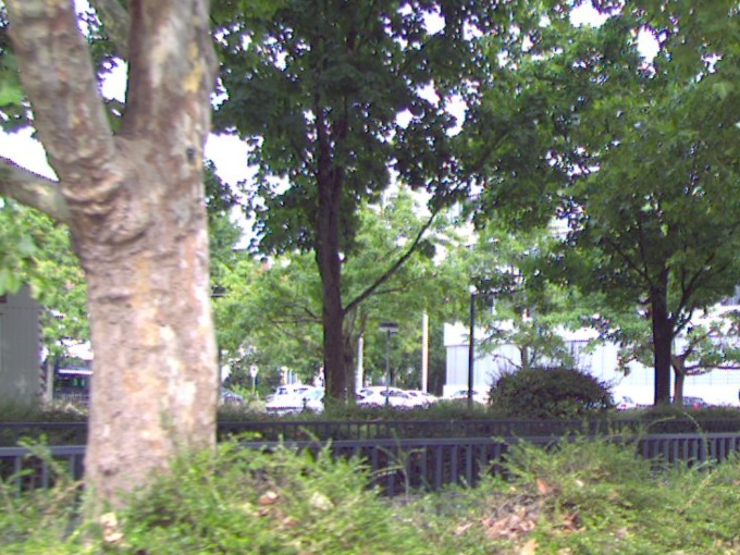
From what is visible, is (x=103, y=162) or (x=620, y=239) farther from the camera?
(x=620, y=239)

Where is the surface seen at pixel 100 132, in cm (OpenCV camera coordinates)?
(-109, -56, 460)

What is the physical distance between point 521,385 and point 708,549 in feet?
34.0

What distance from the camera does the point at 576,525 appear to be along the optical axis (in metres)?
6.21

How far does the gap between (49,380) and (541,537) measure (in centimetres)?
4946

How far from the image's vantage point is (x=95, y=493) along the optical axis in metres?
4.73

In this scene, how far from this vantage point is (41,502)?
192 inches

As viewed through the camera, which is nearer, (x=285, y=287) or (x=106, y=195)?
(x=106, y=195)

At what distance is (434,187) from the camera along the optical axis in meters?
22.5

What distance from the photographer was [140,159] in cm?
493

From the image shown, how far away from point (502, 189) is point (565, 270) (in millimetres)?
2284

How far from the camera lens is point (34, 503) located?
4.87 metres

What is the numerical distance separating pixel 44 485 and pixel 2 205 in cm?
132

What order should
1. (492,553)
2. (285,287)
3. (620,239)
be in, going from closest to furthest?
(492,553) → (620,239) → (285,287)

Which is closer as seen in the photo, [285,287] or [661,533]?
[661,533]

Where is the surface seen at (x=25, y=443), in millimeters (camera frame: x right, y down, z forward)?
(-1804, 849, 5767)

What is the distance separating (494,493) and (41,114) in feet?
11.7

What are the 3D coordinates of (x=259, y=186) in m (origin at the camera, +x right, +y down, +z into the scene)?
(-2.14, -1.67, 21.81)

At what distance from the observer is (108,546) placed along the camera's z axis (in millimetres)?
4356

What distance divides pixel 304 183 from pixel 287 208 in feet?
6.31

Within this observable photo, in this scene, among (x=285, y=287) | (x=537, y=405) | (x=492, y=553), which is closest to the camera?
(x=492, y=553)

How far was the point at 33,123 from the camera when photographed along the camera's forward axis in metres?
4.70

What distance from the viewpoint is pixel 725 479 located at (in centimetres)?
814
